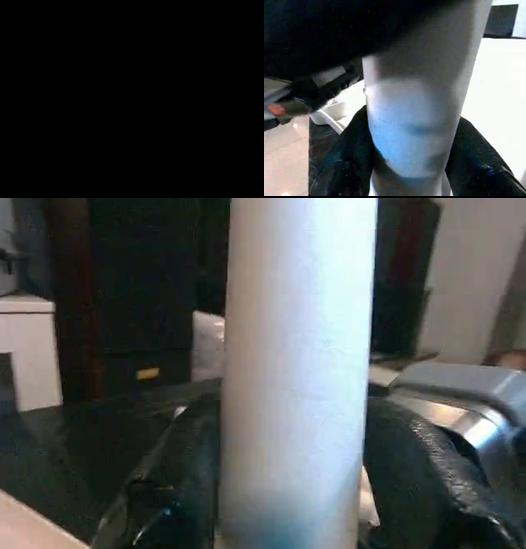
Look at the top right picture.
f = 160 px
Input: closest to cam between the point at (391, 188) and the point at (335, 106)?
Output: The point at (391, 188).
Input: What distance is the leg @ (419, 122) from the camera at?
Output: Around 6.1 centimeters.
Input: Could you estimate how far the point at (406, 171) is from the camera?
Output: Around 7.2 centimeters.
